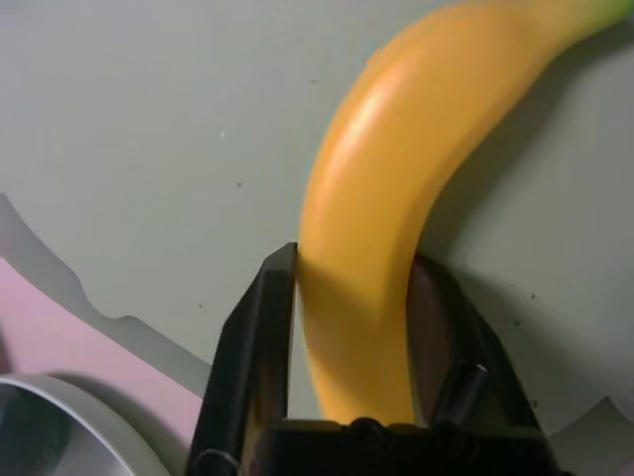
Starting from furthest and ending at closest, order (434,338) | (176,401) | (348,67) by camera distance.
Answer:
(176,401)
(348,67)
(434,338)

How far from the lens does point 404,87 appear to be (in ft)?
0.311

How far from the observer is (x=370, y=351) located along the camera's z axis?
0.378ft

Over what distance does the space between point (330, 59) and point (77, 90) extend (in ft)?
0.418

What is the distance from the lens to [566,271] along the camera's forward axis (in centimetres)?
11.5

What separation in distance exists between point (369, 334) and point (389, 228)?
0.106 ft

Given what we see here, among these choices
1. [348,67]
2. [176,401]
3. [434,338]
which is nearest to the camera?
[434,338]

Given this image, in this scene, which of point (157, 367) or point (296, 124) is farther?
point (157, 367)

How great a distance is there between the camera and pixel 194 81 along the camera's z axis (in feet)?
0.505

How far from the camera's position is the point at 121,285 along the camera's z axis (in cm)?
19.6

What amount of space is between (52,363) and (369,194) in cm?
23.7

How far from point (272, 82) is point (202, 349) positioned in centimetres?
12.1

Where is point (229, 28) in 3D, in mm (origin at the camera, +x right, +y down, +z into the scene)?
(-32, -78, 143)

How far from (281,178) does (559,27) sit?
9.4 centimetres

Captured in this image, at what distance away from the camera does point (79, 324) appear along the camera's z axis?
21.9 cm

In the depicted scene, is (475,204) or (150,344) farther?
(150,344)

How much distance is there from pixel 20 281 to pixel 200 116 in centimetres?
17.0

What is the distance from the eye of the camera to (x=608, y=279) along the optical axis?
0.364 ft

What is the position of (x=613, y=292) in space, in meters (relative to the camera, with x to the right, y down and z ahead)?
(0.085, 0.015, 0.111)

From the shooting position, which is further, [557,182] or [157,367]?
[157,367]

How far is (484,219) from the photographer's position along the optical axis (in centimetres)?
12.1

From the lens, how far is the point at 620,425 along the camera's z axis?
0.394 ft

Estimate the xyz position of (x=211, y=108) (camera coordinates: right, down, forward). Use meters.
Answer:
(-0.041, -0.052, 0.153)
